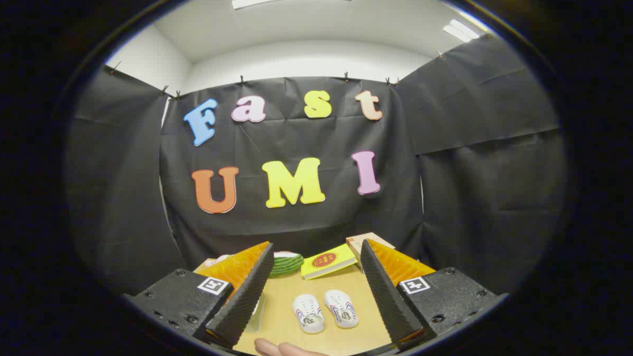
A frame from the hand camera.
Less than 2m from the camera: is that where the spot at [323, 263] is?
yep
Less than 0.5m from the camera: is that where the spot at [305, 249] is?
nope
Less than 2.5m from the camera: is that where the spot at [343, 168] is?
yep
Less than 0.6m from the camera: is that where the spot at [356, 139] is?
nope
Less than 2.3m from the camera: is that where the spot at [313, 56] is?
yep
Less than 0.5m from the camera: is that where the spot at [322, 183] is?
nope
